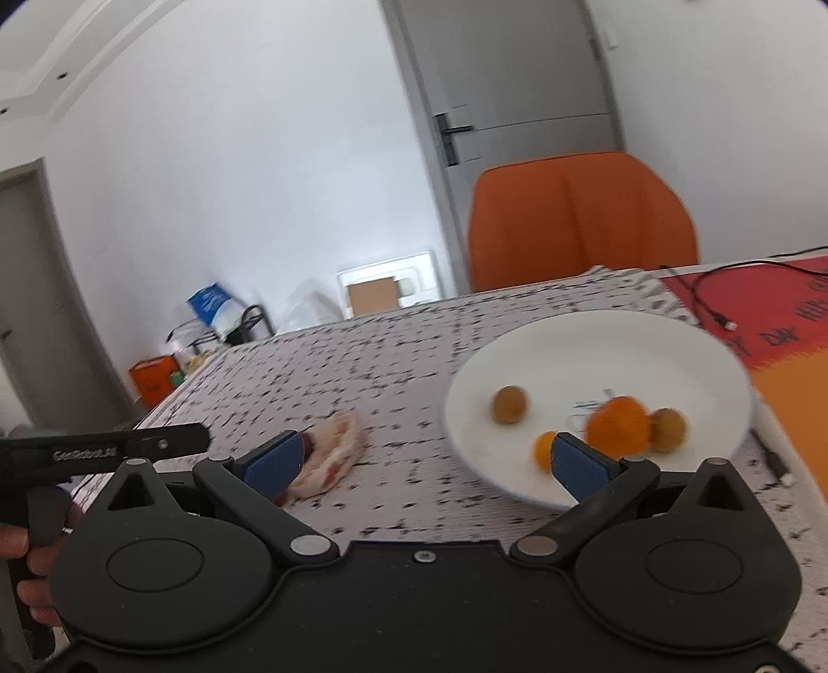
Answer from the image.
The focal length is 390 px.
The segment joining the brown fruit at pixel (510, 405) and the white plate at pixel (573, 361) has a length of 8.0 centimeters.
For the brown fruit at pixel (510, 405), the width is 2.6 centimeters.
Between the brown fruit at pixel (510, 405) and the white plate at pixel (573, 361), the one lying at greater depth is the white plate.
